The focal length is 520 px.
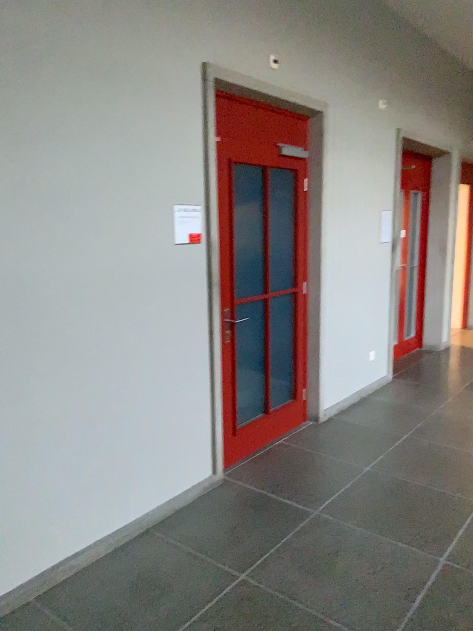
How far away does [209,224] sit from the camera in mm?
3064

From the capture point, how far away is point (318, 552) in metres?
2.60

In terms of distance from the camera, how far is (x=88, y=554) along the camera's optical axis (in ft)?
8.29

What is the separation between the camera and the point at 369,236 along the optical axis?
4.96 m

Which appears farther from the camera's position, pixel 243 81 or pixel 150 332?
pixel 243 81

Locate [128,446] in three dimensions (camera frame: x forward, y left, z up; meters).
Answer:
(2.72, 0.56, -0.71)

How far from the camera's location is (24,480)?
226 centimetres

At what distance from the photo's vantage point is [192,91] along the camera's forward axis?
288 centimetres

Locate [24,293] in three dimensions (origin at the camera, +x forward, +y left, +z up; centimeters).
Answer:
(219, 88, 6)

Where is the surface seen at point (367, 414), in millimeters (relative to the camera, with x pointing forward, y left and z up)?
(4492, -1129, -905)

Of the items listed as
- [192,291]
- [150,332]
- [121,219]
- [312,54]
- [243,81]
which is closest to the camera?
[121,219]

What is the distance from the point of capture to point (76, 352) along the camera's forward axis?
2.42 m

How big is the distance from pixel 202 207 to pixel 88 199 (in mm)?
785

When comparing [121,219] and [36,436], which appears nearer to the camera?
[36,436]

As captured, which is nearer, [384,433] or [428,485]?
[428,485]

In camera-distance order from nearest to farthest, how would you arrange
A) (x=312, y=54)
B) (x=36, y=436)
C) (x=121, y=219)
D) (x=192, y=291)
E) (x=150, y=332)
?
(x=36, y=436) < (x=121, y=219) < (x=150, y=332) < (x=192, y=291) < (x=312, y=54)

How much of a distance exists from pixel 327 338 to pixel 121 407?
2252mm

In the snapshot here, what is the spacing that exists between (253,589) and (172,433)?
0.96m

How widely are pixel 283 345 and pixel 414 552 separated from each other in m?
2.02

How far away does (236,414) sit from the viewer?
14.1 ft

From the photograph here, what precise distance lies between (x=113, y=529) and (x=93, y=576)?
11.1 inches

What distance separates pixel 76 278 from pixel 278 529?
1673mm

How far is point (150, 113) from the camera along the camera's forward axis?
264 cm
